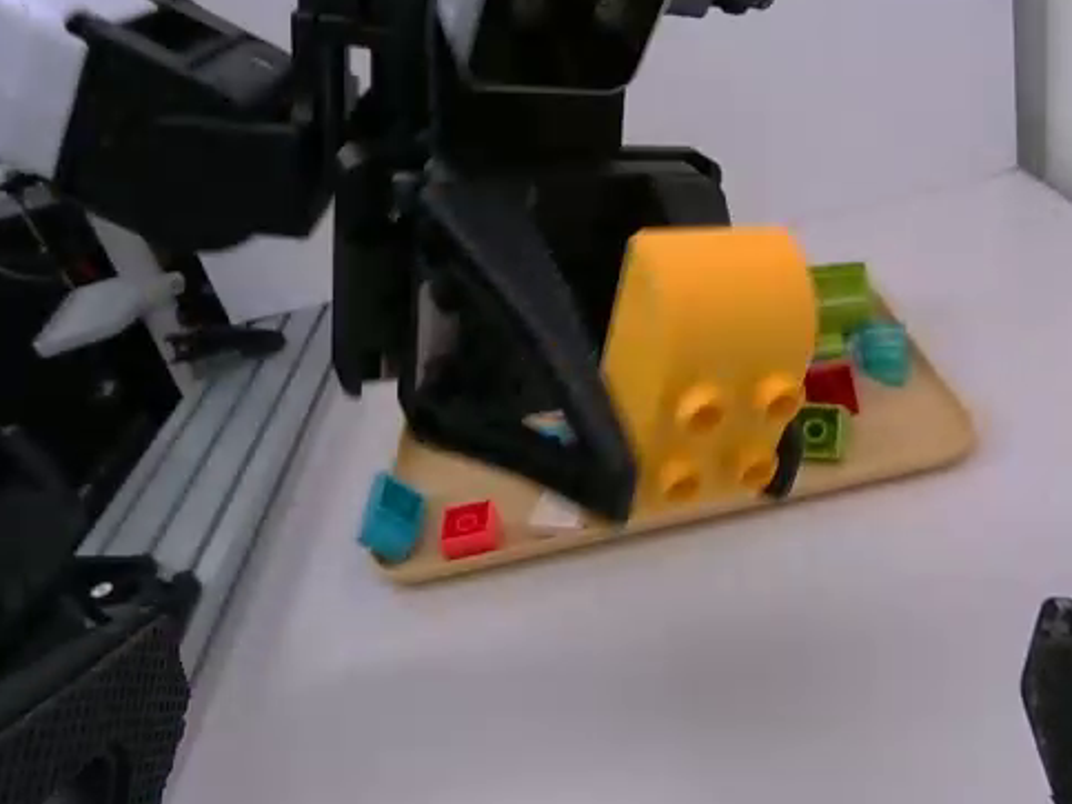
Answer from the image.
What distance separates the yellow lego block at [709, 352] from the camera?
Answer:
14.3 cm.
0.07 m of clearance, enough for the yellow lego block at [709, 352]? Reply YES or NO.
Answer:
YES.
